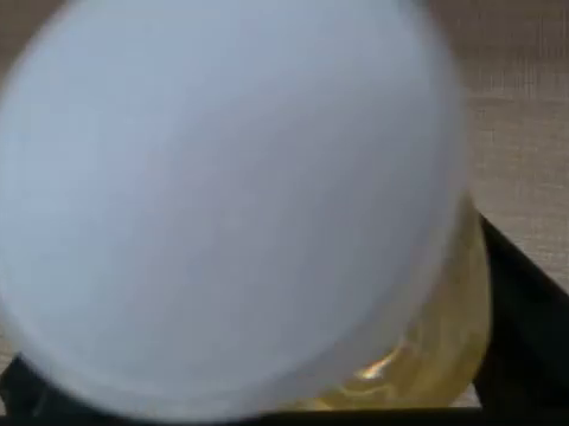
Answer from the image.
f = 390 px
Input: Work out how far the spot at x=24, y=17 is from the camera's viewpoint.
Output: 25.4 cm
Input: How far away does the spot at x=538, y=253 sit from the point where this was shot?
Output: 17.1 cm
Input: how far is the spot at x=532, y=249 from the spot at x=4, y=47 in real life
Output: 33.1 cm
Input: Between the spot at x=548, y=208 and the spot at x=4, y=47, which is at greater depth?
Output: the spot at x=4, y=47
